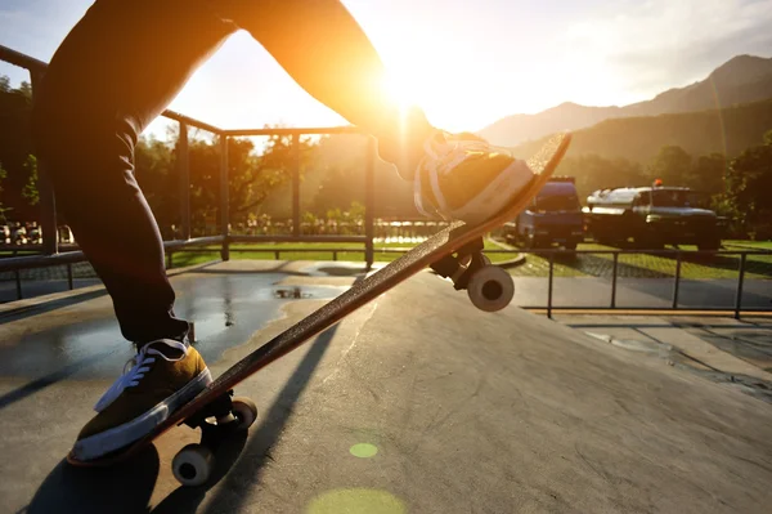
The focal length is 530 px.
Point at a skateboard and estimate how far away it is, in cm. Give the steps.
Location: (434, 254)
Opposite edges: (71, 463), (569, 142)
Size in the image = sqrt((569 - 71)**2 + (463 - 142)**2) = 592 px
True size ~ 74.0 cm
Distance = focal length * true size / size in the image = 530 * 74.0 / 592 = 66.2 cm
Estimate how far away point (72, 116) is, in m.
0.624
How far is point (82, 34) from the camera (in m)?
0.622
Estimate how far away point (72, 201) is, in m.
0.632
